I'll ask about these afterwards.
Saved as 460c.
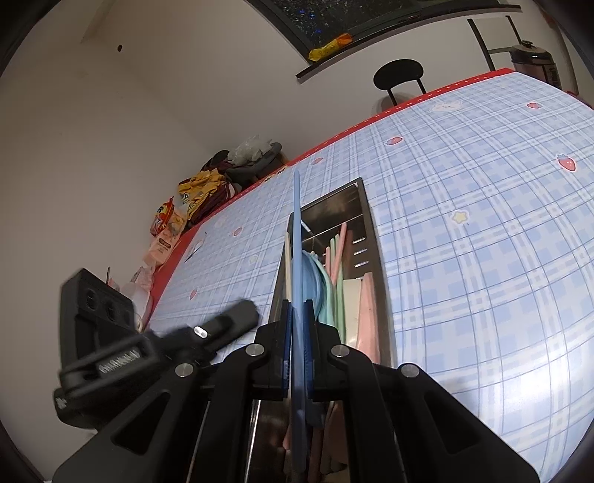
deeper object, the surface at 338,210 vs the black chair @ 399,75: black chair @ 399,75
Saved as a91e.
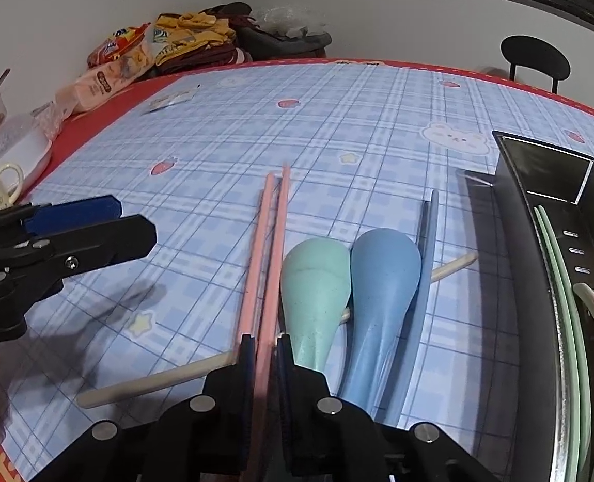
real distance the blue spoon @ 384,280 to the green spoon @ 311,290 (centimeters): 3
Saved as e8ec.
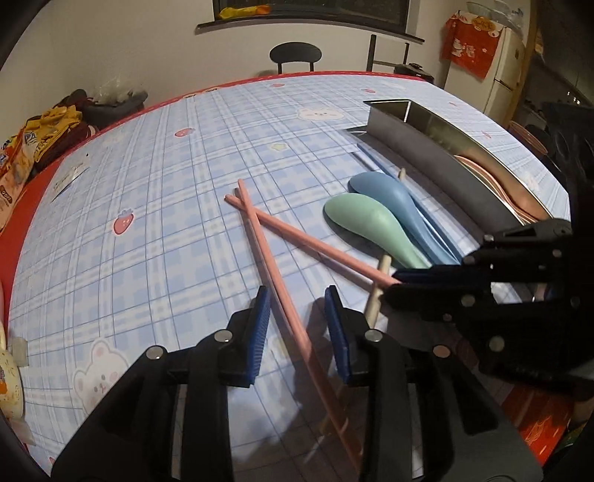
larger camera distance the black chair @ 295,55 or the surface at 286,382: black chair @ 295,55
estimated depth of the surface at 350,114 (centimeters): 29
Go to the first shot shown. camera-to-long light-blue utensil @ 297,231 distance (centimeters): 15
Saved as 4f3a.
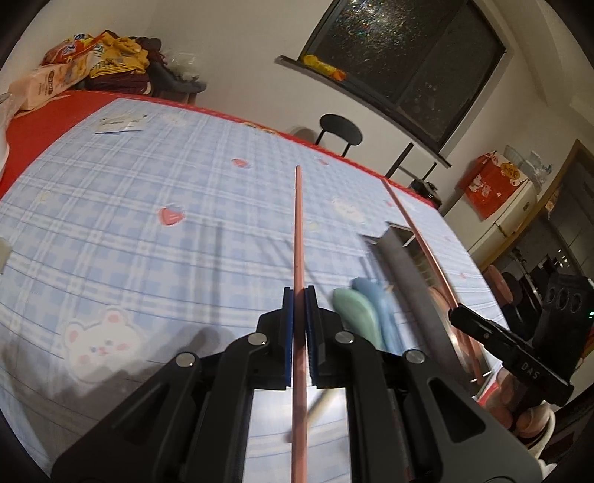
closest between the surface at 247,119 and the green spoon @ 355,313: green spoon @ 355,313
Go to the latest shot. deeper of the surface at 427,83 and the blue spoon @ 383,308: surface at 427,83
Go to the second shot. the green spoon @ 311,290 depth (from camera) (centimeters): 14
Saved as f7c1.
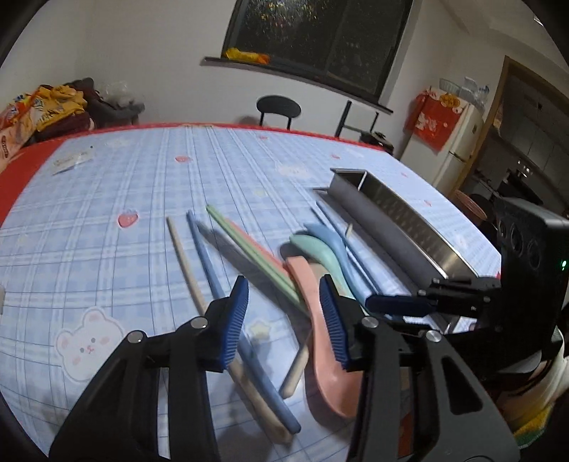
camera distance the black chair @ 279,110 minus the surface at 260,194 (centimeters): 77
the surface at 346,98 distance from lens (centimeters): 136
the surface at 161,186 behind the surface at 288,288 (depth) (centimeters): 8
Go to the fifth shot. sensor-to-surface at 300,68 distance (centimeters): 119
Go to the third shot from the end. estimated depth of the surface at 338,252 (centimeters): 14
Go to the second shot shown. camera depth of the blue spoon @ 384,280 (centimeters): 14
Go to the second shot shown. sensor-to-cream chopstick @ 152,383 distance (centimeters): 13
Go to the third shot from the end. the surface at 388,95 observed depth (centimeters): 37
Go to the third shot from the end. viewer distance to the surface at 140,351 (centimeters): 10
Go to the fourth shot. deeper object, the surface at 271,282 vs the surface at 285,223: surface at 285,223
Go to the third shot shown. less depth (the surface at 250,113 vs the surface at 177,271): surface at 177,271
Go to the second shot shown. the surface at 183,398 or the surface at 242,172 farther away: surface at 242,172
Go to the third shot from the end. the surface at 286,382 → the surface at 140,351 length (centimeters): 9
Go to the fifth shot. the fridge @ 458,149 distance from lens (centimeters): 134
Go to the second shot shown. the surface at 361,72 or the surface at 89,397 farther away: surface at 361,72
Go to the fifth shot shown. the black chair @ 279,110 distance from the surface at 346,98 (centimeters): 65
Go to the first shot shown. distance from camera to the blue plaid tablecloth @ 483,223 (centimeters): 14
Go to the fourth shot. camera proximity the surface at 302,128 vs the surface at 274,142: surface at 274,142
